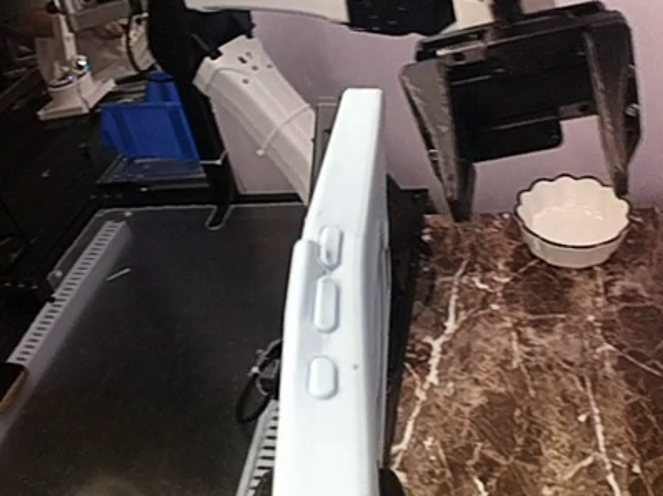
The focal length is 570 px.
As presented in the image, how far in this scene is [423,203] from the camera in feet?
2.484

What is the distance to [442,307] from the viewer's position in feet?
2.001

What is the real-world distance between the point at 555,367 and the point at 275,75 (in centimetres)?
39.0

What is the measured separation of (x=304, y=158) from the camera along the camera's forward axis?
51.9cm

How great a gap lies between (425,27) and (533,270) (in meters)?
0.375

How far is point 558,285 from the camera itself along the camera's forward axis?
0.599 meters

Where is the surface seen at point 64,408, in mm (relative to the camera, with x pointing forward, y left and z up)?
(583, 301, -186)

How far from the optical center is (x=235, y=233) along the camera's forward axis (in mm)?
779

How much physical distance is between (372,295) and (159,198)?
0.846 meters

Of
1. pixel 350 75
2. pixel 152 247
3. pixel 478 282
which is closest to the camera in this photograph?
pixel 478 282

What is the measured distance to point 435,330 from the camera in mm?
587

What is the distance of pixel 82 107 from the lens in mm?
1193

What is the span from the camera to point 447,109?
23.6cm

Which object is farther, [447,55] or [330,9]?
[330,9]

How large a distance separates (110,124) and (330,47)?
49.0 centimetres

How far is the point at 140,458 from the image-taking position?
520 mm

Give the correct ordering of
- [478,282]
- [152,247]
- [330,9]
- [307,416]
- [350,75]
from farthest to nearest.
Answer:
[152,247] → [350,75] → [478,282] → [330,9] → [307,416]

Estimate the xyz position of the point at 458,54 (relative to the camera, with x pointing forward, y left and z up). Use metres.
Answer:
(0.255, -0.061, 0.091)

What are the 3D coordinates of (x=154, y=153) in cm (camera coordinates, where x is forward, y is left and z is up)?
(97.0, 31.5, 16.4)

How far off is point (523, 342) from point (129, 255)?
1.790ft

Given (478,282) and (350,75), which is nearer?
(478,282)

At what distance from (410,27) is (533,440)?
35.8 cm

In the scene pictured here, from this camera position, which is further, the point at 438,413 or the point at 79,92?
the point at 79,92
